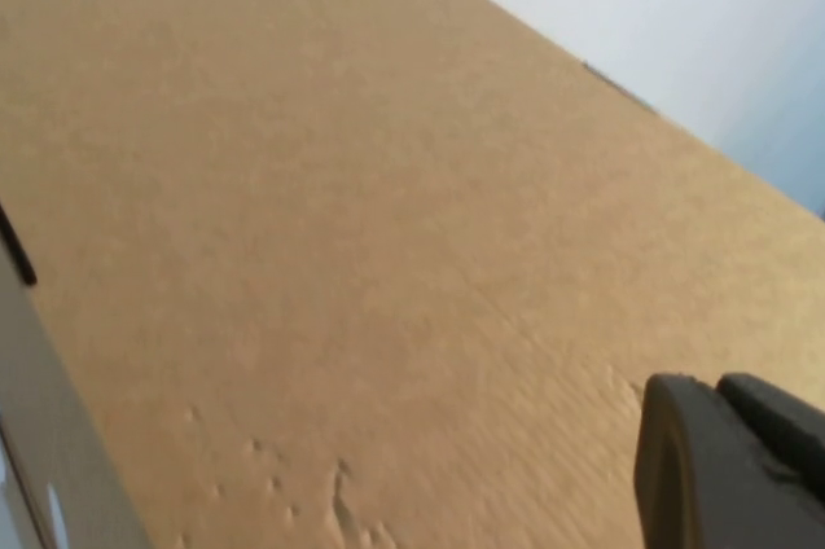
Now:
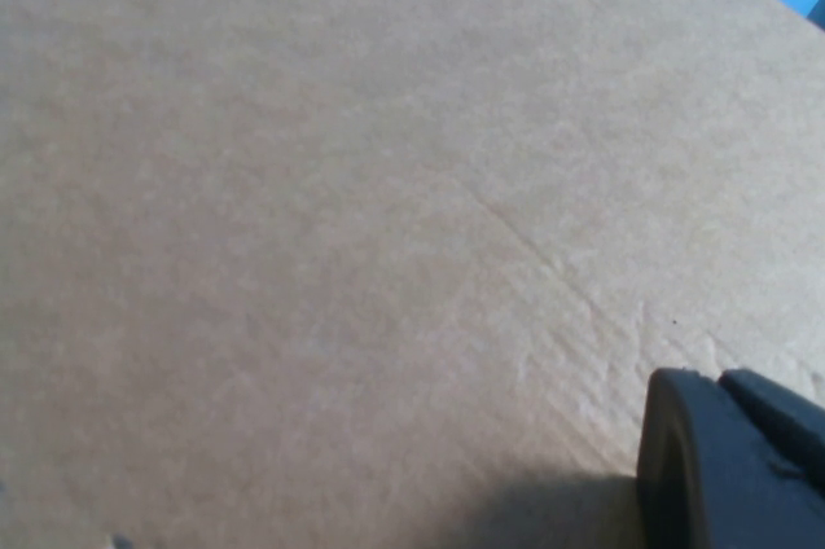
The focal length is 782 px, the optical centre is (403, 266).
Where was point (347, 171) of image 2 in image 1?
[385, 265]
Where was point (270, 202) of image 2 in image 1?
[338, 282]
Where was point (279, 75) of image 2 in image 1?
[347, 210]
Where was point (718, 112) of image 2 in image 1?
[646, 229]
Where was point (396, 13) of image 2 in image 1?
[425, 170]
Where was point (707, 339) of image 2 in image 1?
[608, 367]
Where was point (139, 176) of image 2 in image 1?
[265, 267]
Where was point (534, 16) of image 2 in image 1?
[520, 168]
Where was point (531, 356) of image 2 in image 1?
[489, 370]
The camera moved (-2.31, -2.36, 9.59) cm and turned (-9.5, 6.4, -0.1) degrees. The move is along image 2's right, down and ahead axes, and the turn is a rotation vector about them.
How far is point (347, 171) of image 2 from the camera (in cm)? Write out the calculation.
In image 1: (385, 265)
Lens distortion: small
With the camera's turn undone = (385, 265) rotated by (9.5, -6.4, 0.1) degrees = (296, 133)
Parallax in x = 296 − 347 = -51 px
Pixels from centre = 296 − 403 = -107 px
Depth = (focal length × move right − pixels from centre × move ahead) / parallax = (782 × (-2.31) − (-107) × 9.59) / (-51) = (-1806.42 − (-1026.13)) / (-51) = -780.29 / (-51) = 15.3 cm
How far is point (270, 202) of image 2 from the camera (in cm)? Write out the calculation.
In image 1: (338, 282)
Lens distortion: small
With the camera's turn undone = (338, 282) rotated by (9.5, -6.4, 0.1) degrees = (248, 150)
Parallax in y = 150 − 202 = -52 px
Pixels from centre = 150 − 266 = -116 px
Depth = (focal length × move down − pixels from centre × move ahead) / parallax = (782 × (-2.36) − (-116) × 9.59) / (-52) = (-1845.52 − (-1112.44)) / (-52) = -733.08 / (-52) = 14.1 cm
